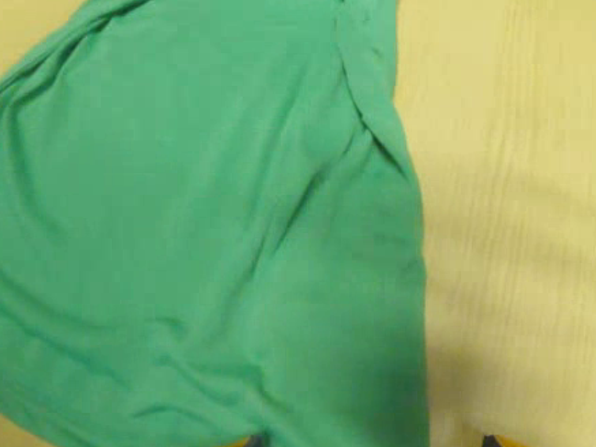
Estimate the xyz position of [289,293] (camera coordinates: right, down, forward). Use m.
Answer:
(-0.004, 0.031, 0.172)

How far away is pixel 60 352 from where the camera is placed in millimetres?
168

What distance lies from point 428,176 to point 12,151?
234mm

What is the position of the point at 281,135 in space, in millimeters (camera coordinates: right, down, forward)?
(-9, -48, 209)

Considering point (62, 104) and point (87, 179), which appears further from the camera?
point (62, 104)

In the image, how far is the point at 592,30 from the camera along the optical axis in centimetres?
24.7

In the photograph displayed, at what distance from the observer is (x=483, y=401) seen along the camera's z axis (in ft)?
0.468

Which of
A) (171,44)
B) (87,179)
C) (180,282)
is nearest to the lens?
(180,282)

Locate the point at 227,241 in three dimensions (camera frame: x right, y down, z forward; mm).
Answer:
(-30, 8, 185)

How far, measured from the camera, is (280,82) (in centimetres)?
22.9

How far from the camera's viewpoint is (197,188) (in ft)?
0.651

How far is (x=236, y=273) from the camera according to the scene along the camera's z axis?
0.583 feet

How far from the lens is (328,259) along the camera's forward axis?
17.7cm

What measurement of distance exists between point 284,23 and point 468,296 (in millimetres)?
221

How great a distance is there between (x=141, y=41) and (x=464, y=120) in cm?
21.8

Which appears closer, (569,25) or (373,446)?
(373,446)

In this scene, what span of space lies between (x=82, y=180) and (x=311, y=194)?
120 mm

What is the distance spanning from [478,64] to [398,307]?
173 mm

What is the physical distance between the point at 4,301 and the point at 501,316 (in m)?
0.230

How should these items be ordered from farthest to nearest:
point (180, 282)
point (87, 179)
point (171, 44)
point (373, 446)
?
point (171, 44) > point (87, 179) > point (180, 282) > point (373, 446)

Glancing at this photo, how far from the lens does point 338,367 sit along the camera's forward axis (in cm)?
15.5

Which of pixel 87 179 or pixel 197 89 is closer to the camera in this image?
pixel 87 179

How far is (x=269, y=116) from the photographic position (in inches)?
8.51
